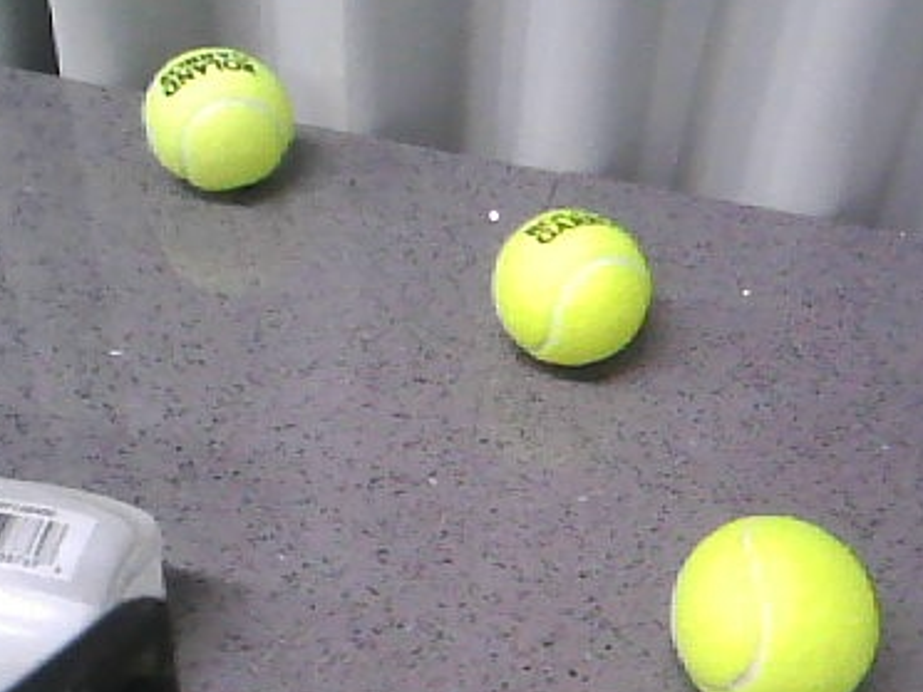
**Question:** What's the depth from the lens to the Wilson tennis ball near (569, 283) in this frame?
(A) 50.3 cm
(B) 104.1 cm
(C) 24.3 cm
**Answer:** A

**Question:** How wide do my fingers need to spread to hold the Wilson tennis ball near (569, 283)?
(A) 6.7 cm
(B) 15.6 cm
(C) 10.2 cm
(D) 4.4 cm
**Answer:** A

